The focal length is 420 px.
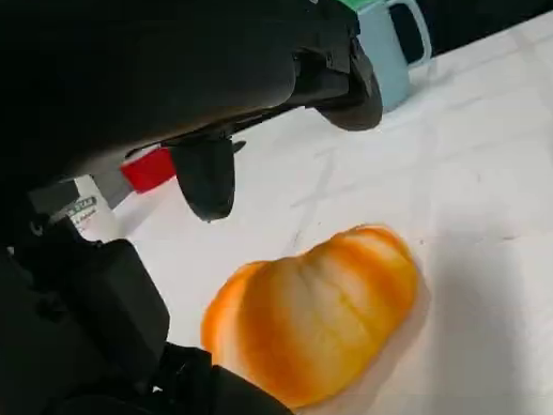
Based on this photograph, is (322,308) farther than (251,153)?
No

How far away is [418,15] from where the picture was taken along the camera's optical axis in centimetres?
38.2

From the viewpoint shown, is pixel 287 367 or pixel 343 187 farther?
pixel 343 187

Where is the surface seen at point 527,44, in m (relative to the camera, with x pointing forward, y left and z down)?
(0.384, -0.239, -0.156)

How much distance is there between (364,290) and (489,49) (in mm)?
373

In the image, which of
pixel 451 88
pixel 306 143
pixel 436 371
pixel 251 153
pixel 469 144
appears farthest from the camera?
pixel 251 153

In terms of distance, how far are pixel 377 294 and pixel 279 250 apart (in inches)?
5.21

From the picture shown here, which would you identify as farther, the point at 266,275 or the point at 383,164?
the point at 383,164

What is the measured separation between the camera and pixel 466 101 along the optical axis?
1.147 ft

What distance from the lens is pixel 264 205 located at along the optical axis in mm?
378

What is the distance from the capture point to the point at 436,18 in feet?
1.947

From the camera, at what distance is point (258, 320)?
6.57 inches

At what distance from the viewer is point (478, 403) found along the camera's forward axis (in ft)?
0.451

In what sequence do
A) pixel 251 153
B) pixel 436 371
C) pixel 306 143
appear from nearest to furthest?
pixel 436 371, pixel 306 143, pixel 251 153

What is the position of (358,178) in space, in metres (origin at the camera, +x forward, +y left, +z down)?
(0.331, -0.065, -0.023)

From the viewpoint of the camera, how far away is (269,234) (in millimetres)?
328

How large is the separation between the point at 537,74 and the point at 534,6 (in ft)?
1.040

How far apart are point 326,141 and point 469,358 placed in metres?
0.310

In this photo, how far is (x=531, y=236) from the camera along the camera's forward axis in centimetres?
18.8

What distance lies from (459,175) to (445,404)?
16.0 centimetres

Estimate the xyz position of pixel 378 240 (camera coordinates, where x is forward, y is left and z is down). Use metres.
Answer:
(0.190, -0.046, 0.015)

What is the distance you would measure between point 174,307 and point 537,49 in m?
0.380

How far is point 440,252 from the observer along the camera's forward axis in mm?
212
